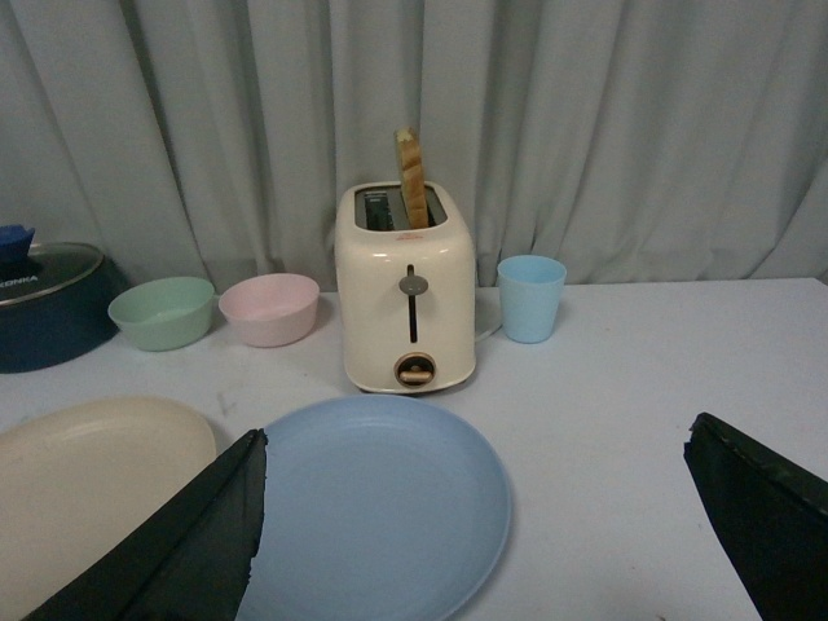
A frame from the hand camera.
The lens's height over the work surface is 329 mm.
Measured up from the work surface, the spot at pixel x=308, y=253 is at 74 mm.
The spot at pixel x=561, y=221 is 109 mm above the work surface.
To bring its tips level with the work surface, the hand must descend 260 mm.
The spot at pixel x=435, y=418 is 17 mm above the work surface.
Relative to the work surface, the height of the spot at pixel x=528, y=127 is 225 mm.
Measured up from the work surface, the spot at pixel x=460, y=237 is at 161 mm.
